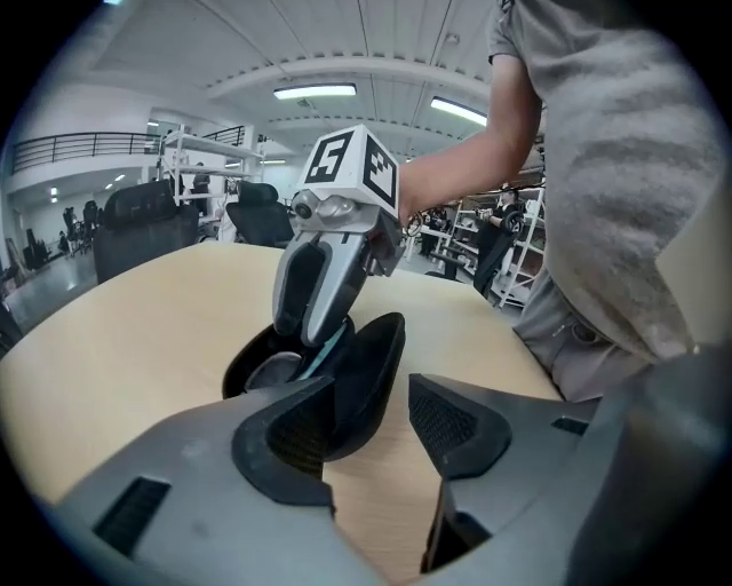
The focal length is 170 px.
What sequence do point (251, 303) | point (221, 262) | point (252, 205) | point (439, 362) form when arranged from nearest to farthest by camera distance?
point (439, 362)
point (251, 303)
point (221, 262)
point (252, 205)

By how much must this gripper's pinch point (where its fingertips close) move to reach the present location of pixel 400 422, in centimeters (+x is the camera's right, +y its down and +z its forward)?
(2.2, 7.7, 3.8)

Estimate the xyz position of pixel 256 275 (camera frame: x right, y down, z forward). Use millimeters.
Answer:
(-265, -40, 360)

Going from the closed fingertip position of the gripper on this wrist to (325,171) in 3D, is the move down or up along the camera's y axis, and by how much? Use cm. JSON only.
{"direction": "up", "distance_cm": 16.6}

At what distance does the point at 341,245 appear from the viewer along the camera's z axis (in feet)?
0.500

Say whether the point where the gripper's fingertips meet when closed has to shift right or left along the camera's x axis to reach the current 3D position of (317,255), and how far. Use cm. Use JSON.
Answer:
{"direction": "left", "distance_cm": 6.7}

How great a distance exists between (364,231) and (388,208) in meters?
0.035

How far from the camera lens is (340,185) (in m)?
0.128

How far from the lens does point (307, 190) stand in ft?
0.501

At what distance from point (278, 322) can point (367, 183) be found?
0.488 ft

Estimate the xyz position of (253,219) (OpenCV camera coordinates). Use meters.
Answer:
(-0.720, -0.452, 0.898)

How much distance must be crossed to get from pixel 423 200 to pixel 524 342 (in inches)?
14.13

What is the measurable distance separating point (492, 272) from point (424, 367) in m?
1.191

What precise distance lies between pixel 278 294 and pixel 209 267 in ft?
1.229

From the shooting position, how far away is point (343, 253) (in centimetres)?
14.9

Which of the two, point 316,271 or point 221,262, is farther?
point 221,262

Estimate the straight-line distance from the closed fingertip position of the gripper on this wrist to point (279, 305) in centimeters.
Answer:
11.5

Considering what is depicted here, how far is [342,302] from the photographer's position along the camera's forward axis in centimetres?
15.3

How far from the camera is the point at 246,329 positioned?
0.708 feet

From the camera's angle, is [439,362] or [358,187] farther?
[439,362]

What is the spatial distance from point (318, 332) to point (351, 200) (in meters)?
0.120

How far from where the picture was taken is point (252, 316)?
0.242m

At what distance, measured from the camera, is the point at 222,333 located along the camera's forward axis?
19.5 centimetres

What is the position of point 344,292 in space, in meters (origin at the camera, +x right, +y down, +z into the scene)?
(-0.023, 0.000, 0.152)

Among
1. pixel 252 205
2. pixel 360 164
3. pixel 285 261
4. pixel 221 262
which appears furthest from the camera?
pixel 252 205

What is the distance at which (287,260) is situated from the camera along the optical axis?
0.566 feet

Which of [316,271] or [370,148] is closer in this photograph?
[370,148]
